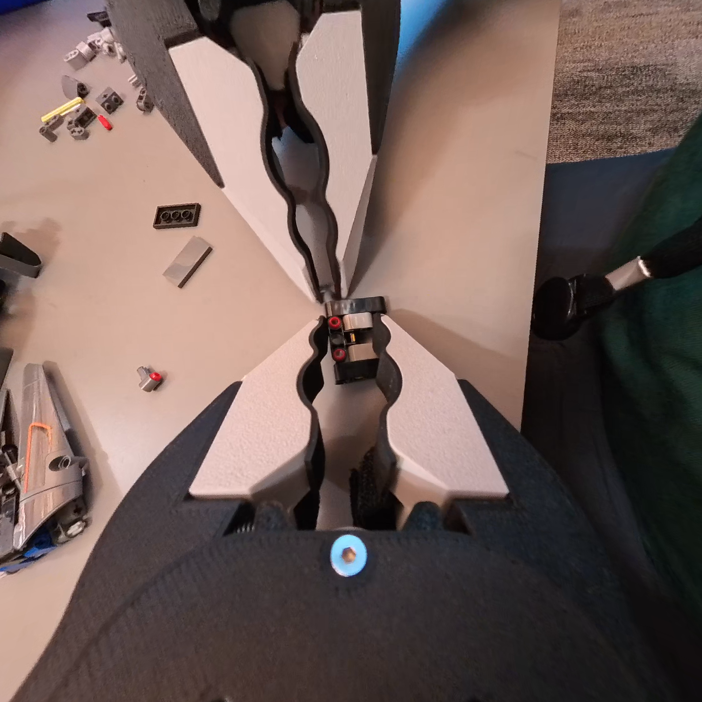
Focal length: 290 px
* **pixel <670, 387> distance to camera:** 118 millimeters
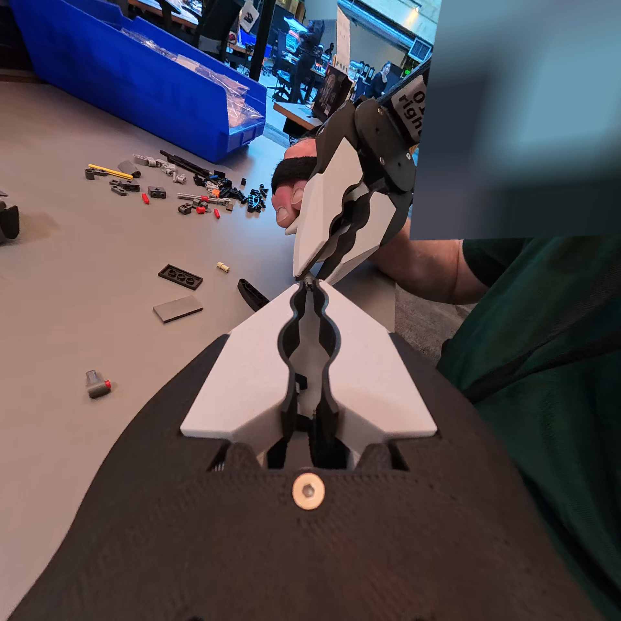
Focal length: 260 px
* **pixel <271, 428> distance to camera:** 69 millimeters
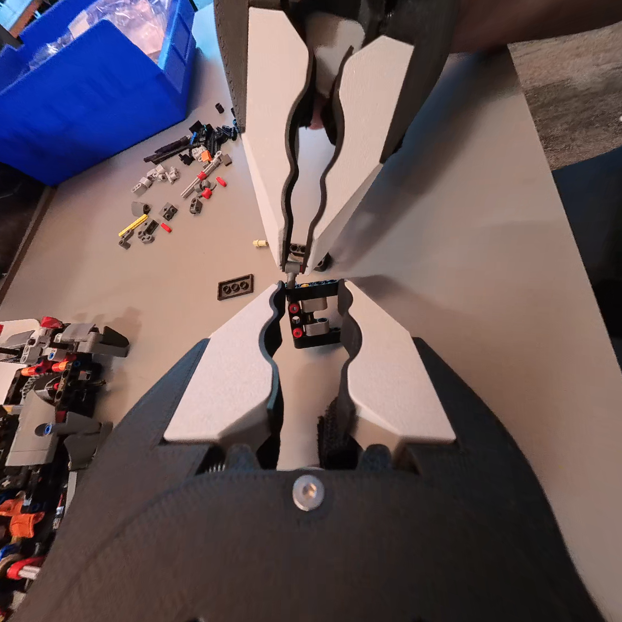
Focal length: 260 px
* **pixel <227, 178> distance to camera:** 268 millimeters
